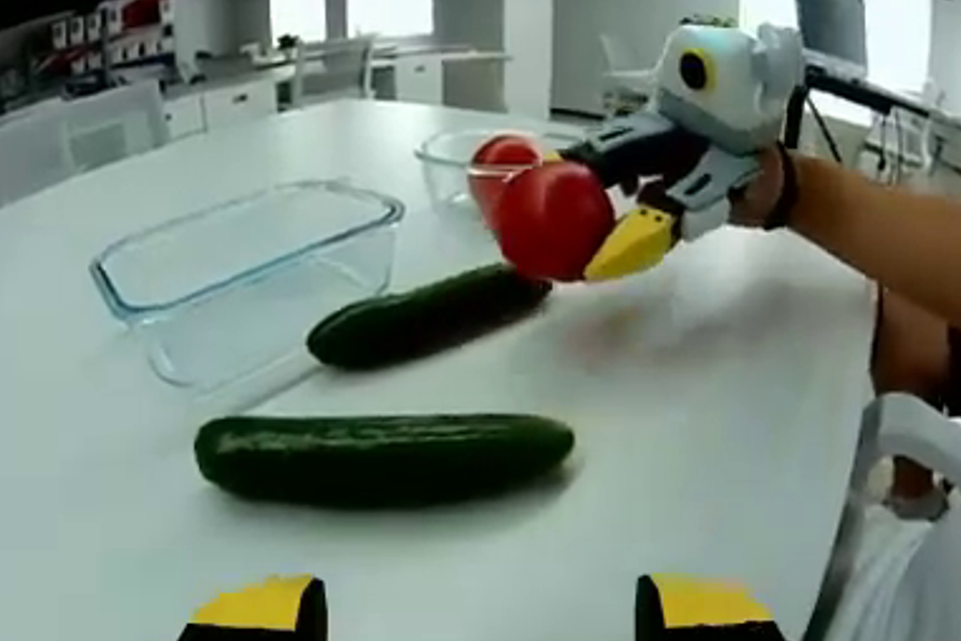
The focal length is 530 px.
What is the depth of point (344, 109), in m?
1.11
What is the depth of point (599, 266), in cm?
26.0
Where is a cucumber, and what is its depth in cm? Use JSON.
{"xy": [314, 460], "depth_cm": 19.3}
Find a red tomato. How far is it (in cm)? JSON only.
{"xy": [553, 210], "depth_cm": 26.1}
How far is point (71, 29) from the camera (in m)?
4.23
